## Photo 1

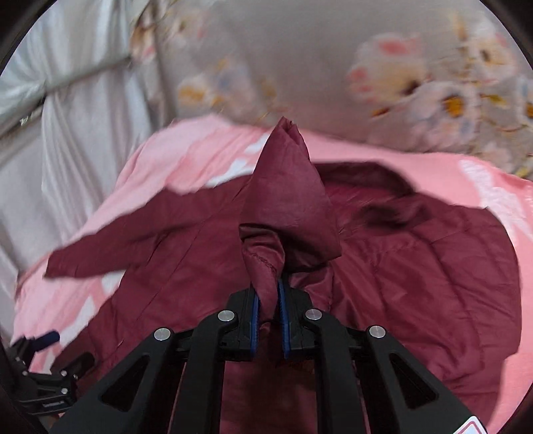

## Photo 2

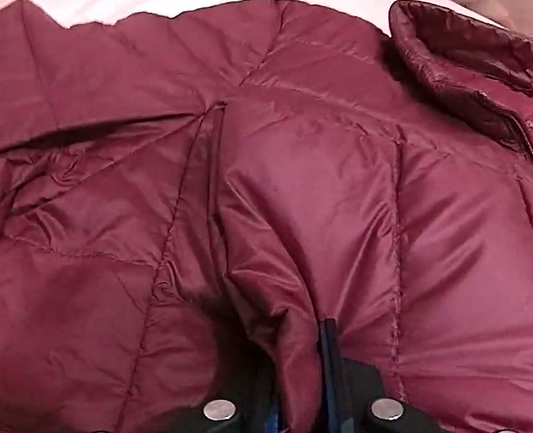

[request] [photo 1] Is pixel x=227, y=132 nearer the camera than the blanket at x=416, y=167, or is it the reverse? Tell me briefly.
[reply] The blanket at x=416, y=167, by the look of it.
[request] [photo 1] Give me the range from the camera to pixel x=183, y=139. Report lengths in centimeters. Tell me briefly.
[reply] Roughly 54.7 cm from the viewpoint.
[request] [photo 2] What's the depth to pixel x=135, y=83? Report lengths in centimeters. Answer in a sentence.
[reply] It's 17.4 cm away.
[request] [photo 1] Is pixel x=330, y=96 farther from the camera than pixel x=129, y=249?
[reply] Yes
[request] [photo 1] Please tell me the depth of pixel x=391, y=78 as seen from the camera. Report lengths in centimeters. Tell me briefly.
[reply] 28.9 cm from the camera.
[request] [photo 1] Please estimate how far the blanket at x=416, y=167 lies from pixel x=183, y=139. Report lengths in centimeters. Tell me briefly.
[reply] Around 63.2 cm.
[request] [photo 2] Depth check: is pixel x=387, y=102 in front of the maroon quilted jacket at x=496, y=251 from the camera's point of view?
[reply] No
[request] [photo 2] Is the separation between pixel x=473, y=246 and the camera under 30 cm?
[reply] Yes
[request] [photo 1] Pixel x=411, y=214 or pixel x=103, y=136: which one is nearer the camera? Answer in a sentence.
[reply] Pretty sure it's pixel x=411, y=214.
